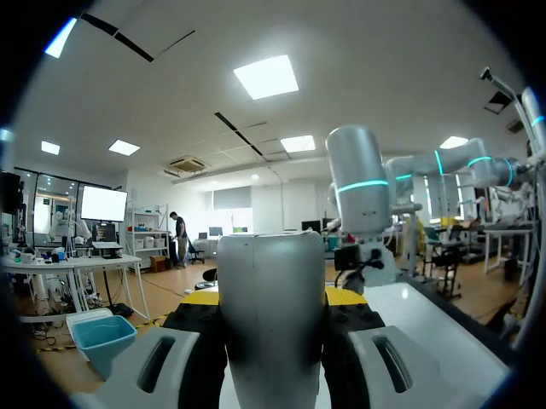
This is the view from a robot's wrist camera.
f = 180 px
**camera to the point at x=239, y=175 distance pls
I need it in m.**
4.70

**How much distance lies between the probe at x=271, y=332 and the point at x=263, y=61, point to point in m?**
1.96

**How far from the camera would you say the point at x=403, y=123 is in m?**
2.27

**does the probe at x=271, y=332 exceed 0.1 metres in distance from the camera
Answer yes or no.**
No.

**Please tell me the depth of the point at x=174, y=302 as seen from the camera. I need it in m.**
2.03

**Depth difference? the point at x=139, y=176 vs. the point at x=307, y=72. I need it in m.**
2.20

